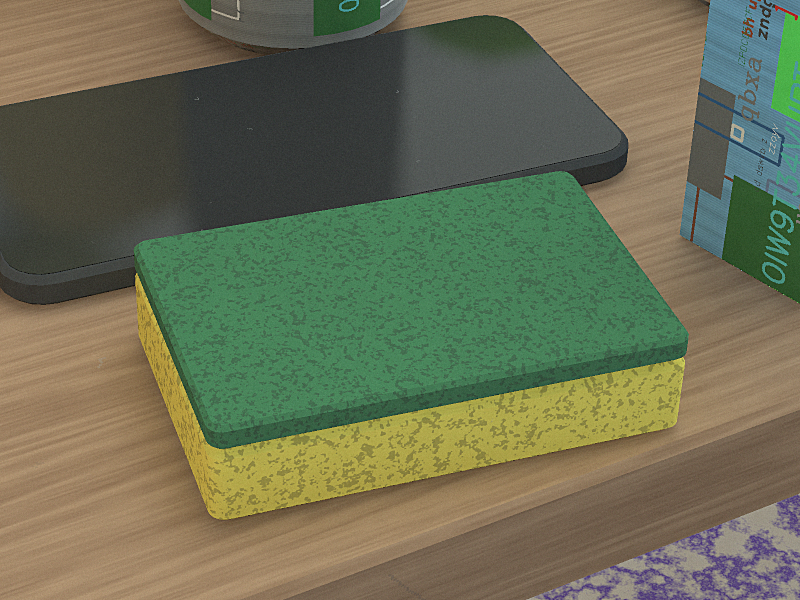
- Find the depth of the phone at (281, 145). Give it in cm. Number only.
= 51.0
- Tell which is farther away: the spot at pixel (11, 60) or the sponge at (402, 341).
= spot at pixel (11, 60)
- Next, the distance between the phone at (281, 145) and the sponge at (402, 341). Give it in cm. Number only.
= 10.5
- Which would the camera see as farther away: the spot at pixel (291, 36) or the spot at pixel (31, 452)?
= spot at pixel (291, 36)
- Give me the range from the camera to the spot at pixel (436, 451). Give it in cm. Number only.
= 41.9
- What's the spatial distance between the spot at pixel (781, 457) and the spot at pixel (11, 60) in cm? Number only.
= 23.2
- Camera distance of the spot at pixel (781, 457) in cm? Number only.
= 45.7
- Using depth, how far is the spot at pixel (31, 452) from the spot at pixel (291, 36) in cm? Number only.
= 16.5
